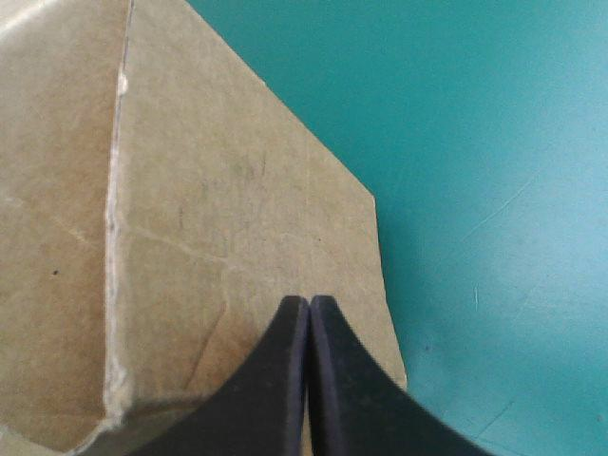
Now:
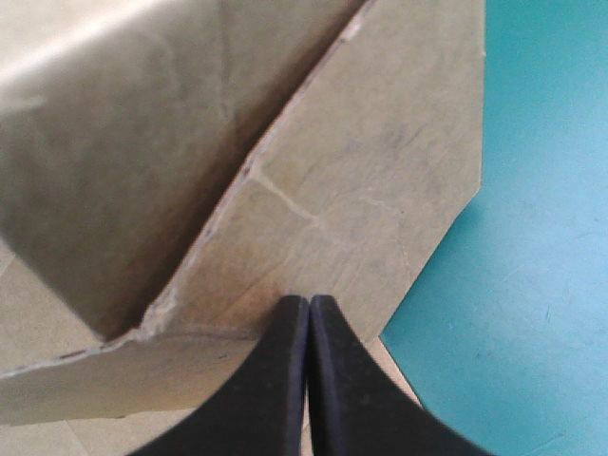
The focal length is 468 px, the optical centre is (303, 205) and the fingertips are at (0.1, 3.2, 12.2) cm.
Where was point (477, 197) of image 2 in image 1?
[378, 205]
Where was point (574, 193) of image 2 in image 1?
[470, 182]
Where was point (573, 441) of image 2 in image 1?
[522, 405]
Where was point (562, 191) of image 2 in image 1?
[459, 183]
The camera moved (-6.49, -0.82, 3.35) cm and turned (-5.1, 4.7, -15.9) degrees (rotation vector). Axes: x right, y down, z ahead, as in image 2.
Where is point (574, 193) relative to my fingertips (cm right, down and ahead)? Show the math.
Same point in image 1: (470, 182)
Lens distortion: small
Without the rotation = (470, 182) rotated by (5.1, -4.7, 15.9) degrees = (434, 182)
Parallax in x = 434 - 574 = -140 px
Pixels from centre = 434 - 303 = 131 px
Depth = (focal length * move right - pixels from centre * move ahead) / parallax = (468 * (-6.49) - 131 * 3.35) / (-140) = (-3037.32 - 438.85) / (-140) = -3476.17 / (-140) = 24.8 cm
Right of the camera = (x - centre x) * depth / focal length = (574 - 303) * 24.8 / 468 = 14.4 cm
Down from the camera = (y - centre y) * depth / focal length = (193 - 205) * 24.8 / 468 = -0.6 cm
Offset = (right, down, depth) - fingertips = (14.4, -0.6, 24.8) - (0.1, 3.2, 12.2) = (14.3, -3.8, 12.6) cm
Is that point where the fingertips would close? no
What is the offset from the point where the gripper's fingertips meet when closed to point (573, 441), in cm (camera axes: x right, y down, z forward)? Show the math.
Same point in image 1: (522, 405)
Lens distortion: small
Without the rotation = (522, 405) rotated by (5.1, -4.7, 15.9) degrees = (418, 396)
Parallax in x = 418 - 573 = -155 px
Pixels from centre = 418 - 303 = 115 px
Depth = (focal length * move right - pixels from centre * move ahead) / parallax = (468 * (-6.49) - 115 * 3.35) / (-155) = (-3037.32 - 385.25) / (-155) = -3422.57 / (-155) = 22.1 cm
Right of the camera ~ 12.6 cm
Down from the camera ~ 11.0 cm
Offset = (right, down, depth) - fingertips = (12.6, 11.0, 22.1) - (0.1, 3.2, 12.2) = (12.5, 7.8, 9.9) cm
Is that point where the fingertips would close? no
